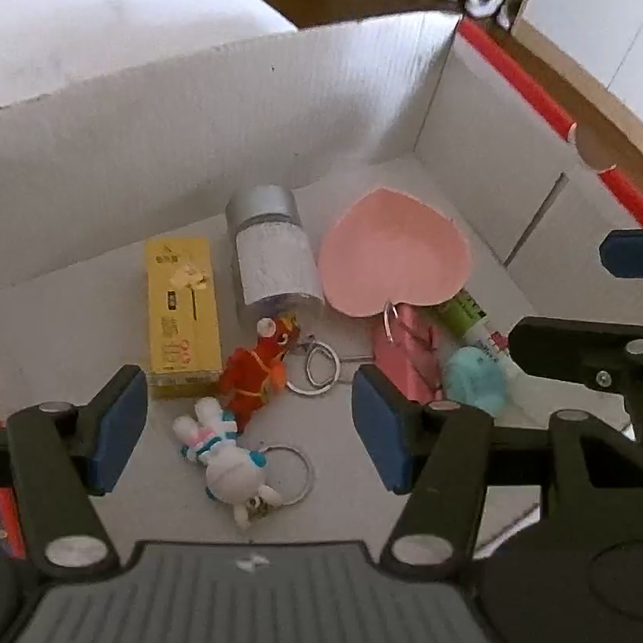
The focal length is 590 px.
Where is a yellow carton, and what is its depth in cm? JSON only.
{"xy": [181, 315], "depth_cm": 25.5}
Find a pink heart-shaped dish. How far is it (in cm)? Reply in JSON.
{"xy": [394, 263], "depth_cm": 28.4}
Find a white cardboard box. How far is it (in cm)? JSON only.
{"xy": [177, 106], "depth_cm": 26.1}
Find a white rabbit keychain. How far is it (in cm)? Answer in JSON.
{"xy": [229, 456], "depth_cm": 22.9}
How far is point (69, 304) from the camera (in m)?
0.287
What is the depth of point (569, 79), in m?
1.709
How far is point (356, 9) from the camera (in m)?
1.876
